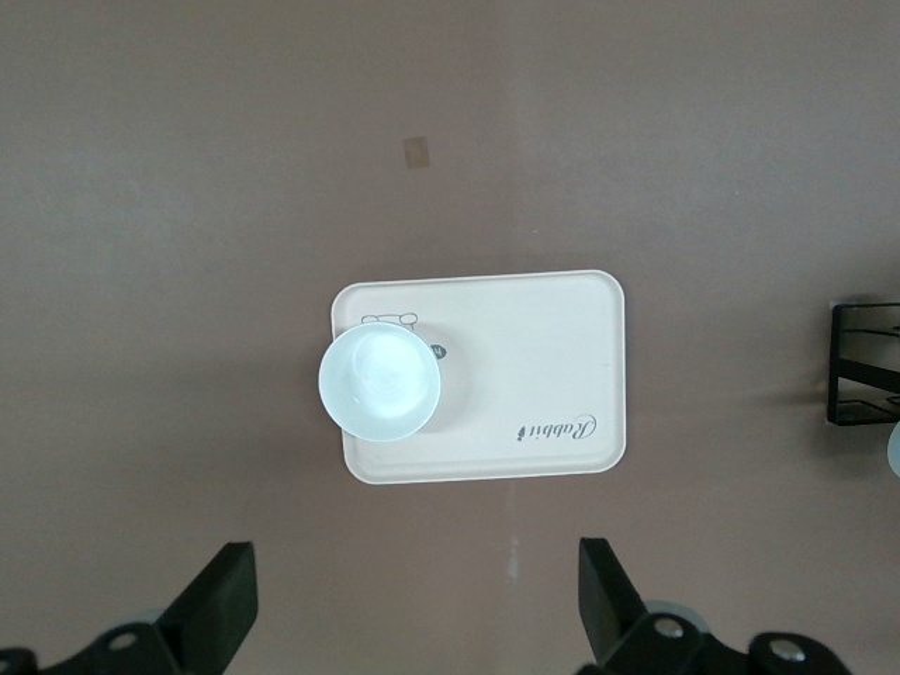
required jaw opening for the bowl at [380, 373]: 12 centimetres
the bowl at [380, 373] camera range: 57 centimetres
